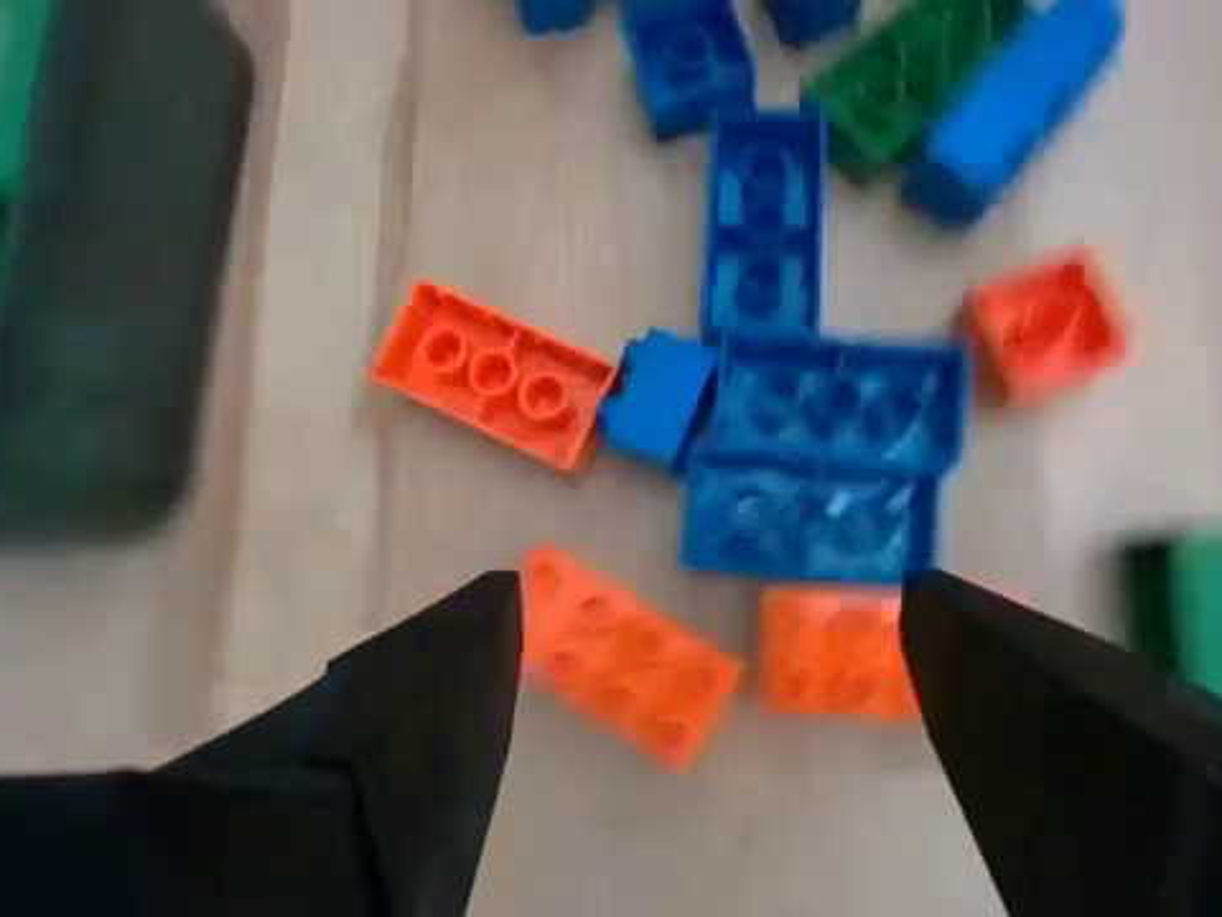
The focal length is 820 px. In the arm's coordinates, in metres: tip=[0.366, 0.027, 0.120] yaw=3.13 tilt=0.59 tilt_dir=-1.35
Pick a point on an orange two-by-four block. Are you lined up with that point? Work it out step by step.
Orange two-by-four block: at (464, 357)
Where the gripper would land: (749, 619)
Error right in the image ≈ -0.076 m
Error up in the image ≈ 0.071 m
Image right, in the arm's axes = (cos(yaw), sin(yaw)) = (cos(3.13), sin(3.13)) = (-1.000, 0.012)
Image up, in the arm's axes = (-sin(yaw), cos(yaw)) = (-0.012, -1.000)
Move = error right × image right + error up × image up = -0.076 × (-1.000, 0.012) + 0.071 × (-0.012, -1.000) = (0.075, -0.072) m
Goal = tip + move = (0.366, 0.027) + (0.075, -0.072) = (0.441, -0.045) m
Distance to move = √(0.075² + (-0.072)²) = 0.104 m
Lined up (within 0.02 m)? 0.104 ≥ 0.02, so no
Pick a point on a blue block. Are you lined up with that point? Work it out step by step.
Blue block: at (770, 143)
Where the gripper would land: (749, 619)
Error right in the image ≈ 0.009 m
Error up in the image ≈ 0.130 m
Image right, in the arm's axes = (cos(yaw), sin(yaw)) = (cos(3.13), sin(3.13)) = (-1.000, 0.012)
Image up, in the arm's axes = (-sin(yaw), cos(yaw)) = (-0.012, -1.000)
Move = error right × image right + error up × image up = 0.009 × (-1.000, 0.012) + 0.130 × (-0.012, -1.000) = (-0.011, -0.130) m
Goal = tip + move = (0.366, 0.027) + (-0.011, -0.130) = (0.355, -0.103) m
Distance to move = √((-0.011)² + (-0.130)²) = 0.130 m
Lined up (within 0.02 m)? 0.130 ≥ 0.02, so no
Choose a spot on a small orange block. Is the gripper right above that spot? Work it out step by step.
Small orange block: at (1047, 327)
Where the gripper would land: (749, 619)
Error right in the image ≈ 0.078 m
Error up in the image ≈ 0.073 m
Image right, in the arm's axes = (cos(yaw), sin(yaw)) = (cos(3.13), sin(3.13)) = (-1.000, 0.012)
Image up, in the arm's axes = (-sin(yaw), cos(yaw)) = (-0.012, -1.000)
Move = error right × image right + error up × image up = 0.078 × (-1.000, 0.012) + 0.073 × (-0.012, -1.000) = (-0.079, -0.072) m
Goal = tip + move = (0.366, 0.027) + (-0.079, -0.072) = (0.287, -0.045) m
Distance to move = √((-0.079)² + (-0.072)²) = 0.107 m
Lined up (within 0.02 m)? 0.107 ≥ 0.02, so no
